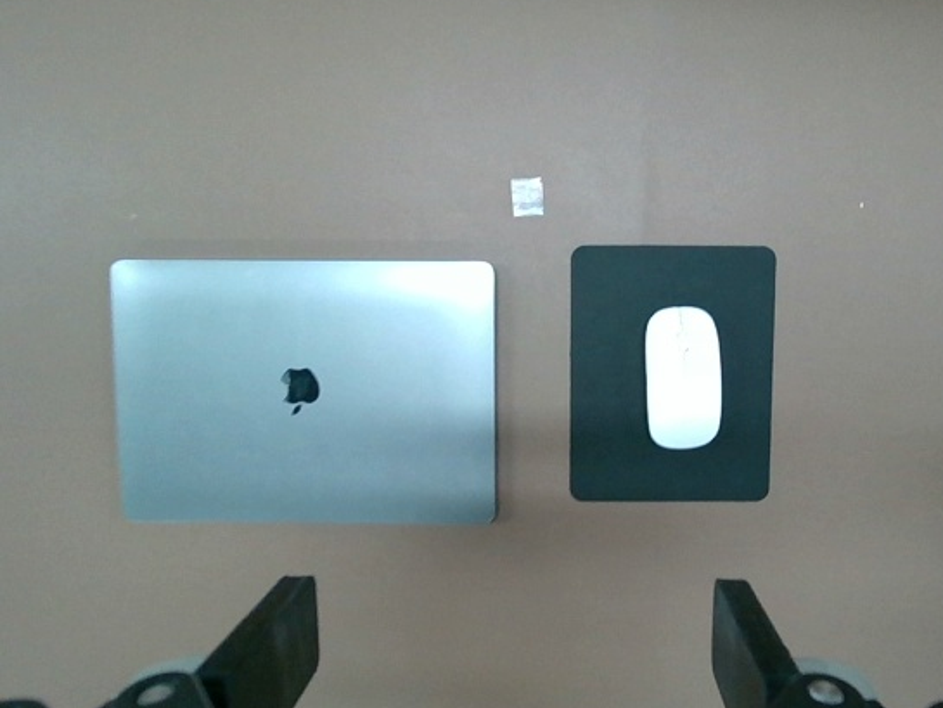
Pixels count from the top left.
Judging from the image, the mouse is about 11 cm long.
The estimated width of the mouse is 6 cm.
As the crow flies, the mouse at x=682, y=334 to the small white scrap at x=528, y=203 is 16 cm.
